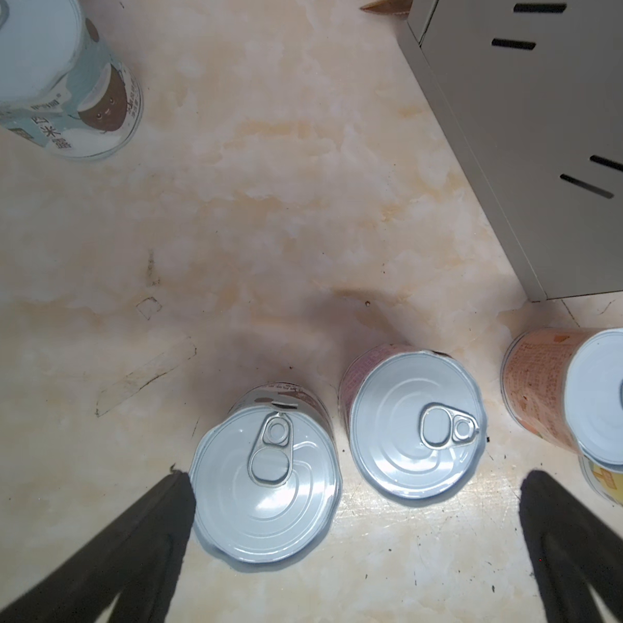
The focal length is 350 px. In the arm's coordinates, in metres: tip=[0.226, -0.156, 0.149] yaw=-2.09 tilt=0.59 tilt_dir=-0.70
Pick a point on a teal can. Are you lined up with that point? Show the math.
Teal can: at (265, 486)
Where the gripper would land: (329, 420)
Offset right in the image ≈ -0.031 m
Offset up in the image ≈ -0.026 m
Image right, in the arm's axes = (cos(yaw), sin(yaw)) = (cos(-2.09), sin(-2.09)) = (-0.496, -0.868)
Image up, in the arm's axes = (-sin(yaw), cos(yaw)) = (0.868, -0.496)
Move = offset right * image right + offset up * image up = -0.031 * (-0.496, -0.868) + (-0.026) * (0.868, -0.496) = (-0.007, 0.040) m
New position = tip + move = (0.226, -0.156) + (-0.007, 0.040) = (0.219, -0.116) m
Distance to move = sqrt((-0.007)^2 + 0.040^2) = 0.041 m
Lined up (within 0.02 m)? 0.041 >= 0.02, so no
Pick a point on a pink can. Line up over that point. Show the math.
Pink can: at (415, 426)
Where the gripper would land: (329, 420)
Offset right in the image ≈ 0.044 m
Offset up in the image ≈ -0.002 m
Image right, in the arm's axes = (cos(yaw), sin(yaw)) = (cos(-2.09), sin(-2.09)) = (-0.496, -0.868)
Image up, in the arm's axes = (-sin(yaw), cos(yaw)) = (0.868, -0.496)
Move = offset right * image right + offset up * image up = 0.044 * (-0.496, -0.868) + (-0.002) * (0.868, -0.496) = (-0.024, -0.037) m
New position = tip + move = (0.226, -0.156) + (-0.024, -0.037) = (0.202, -0.193) m
Distance to move = sqrt((-0.024)^2 + (-0.037)^2) = 0.044 m
Lined up already (within 0.02 m)? 0.044 >= 0.02, so no
